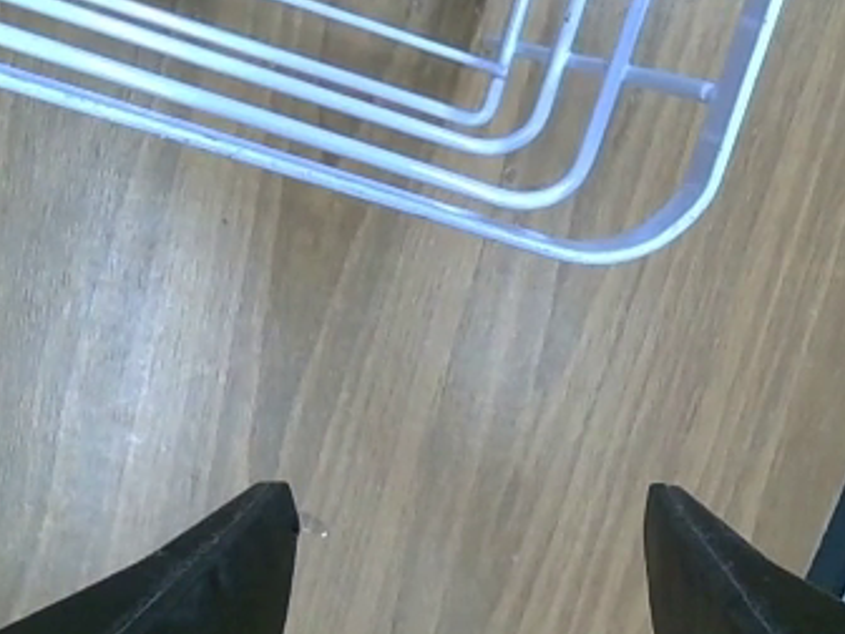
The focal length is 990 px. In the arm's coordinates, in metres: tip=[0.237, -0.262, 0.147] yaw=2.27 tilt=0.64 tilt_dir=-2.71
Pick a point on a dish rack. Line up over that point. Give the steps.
Dish rack: pixel (489, 106)
Spot straight below the gripper: (394, 328)
Gap right in the picture ≈ 0.026 m
Gap up in the picture ≈ 0.059 m
Picture right, in the arm's axes = (cos(yaw), sin(yaw)) = (cos(2.27), sin(2.27)) = (-0.644, 0.765)
Picture up, in the arm's axes = (-sin(yaw), cos(yaw)) = (-0.765, -0.644)
Move = gap right · picture right + gap up · picture up = 0.026 · (-0.644, 0.765) + 0.059 · (-0.765, -0.644) = (-0.062, -0.018) m
New position = tip + move = (0.237, -0.262) + (-0.062, -0.018) = (0.175, -0.280) m
Length of the move = √((-0.062)² + (-0.018)²) = 0.065 m
Lined up to begin with (within 0.02 m)? 0.065 ≥ 0.02, so no
